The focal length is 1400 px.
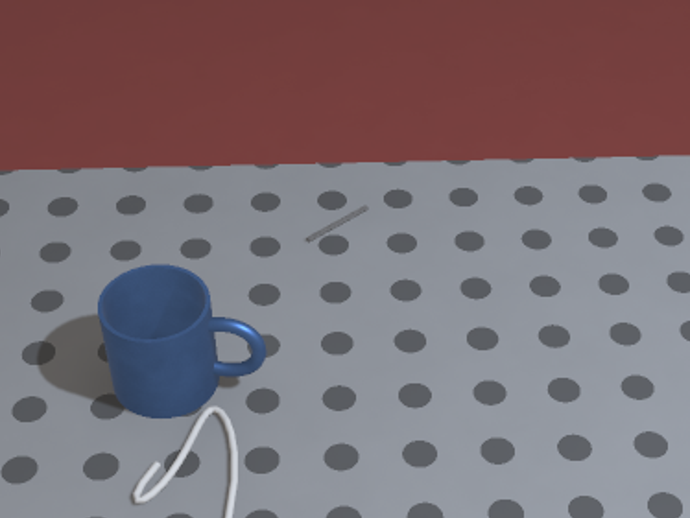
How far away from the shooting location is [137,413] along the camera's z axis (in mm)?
965

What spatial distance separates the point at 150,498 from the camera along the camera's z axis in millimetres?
909

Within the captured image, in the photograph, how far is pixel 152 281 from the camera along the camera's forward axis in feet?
3.184

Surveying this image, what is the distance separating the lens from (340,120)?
7.400ft

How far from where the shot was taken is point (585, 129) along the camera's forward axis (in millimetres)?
2233

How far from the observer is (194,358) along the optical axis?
0.937 m

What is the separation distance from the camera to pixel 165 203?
3.695 feet

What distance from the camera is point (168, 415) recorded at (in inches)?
37.81

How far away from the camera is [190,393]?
37.57 inches
